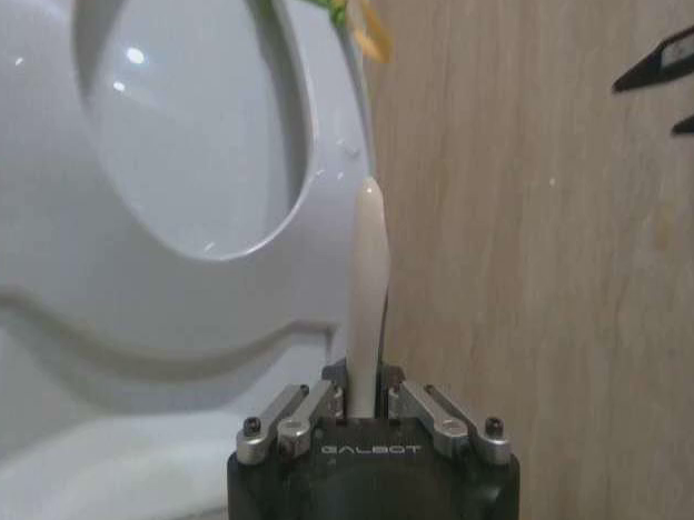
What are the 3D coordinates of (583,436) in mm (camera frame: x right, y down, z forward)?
(330, 184, 499)

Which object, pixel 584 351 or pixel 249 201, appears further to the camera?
pixel 584 351

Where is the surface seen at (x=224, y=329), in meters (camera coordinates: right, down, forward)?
(-0.112, 0.047, 0.328)

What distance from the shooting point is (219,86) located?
0.403m

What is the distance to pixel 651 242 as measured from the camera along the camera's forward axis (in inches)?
18.47

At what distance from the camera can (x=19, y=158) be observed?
0.747 ft

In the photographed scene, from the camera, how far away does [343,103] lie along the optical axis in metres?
0.433

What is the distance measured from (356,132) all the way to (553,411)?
420mm

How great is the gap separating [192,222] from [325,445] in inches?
11.75

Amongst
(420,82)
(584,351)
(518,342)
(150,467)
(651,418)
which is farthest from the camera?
(420,82)

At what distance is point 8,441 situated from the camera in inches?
9.50

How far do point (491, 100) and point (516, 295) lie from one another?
0.277m

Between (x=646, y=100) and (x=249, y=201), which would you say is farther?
(x=646, y=100)

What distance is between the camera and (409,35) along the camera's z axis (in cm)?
84.5

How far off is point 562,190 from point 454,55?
0.321 meters

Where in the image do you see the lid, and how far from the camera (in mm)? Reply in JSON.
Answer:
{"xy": [189, 138], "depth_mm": 378}

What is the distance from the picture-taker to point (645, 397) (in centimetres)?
45.4

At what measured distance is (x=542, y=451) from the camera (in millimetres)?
535

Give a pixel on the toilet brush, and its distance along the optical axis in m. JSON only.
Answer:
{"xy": [367, 271], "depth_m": 0.168}
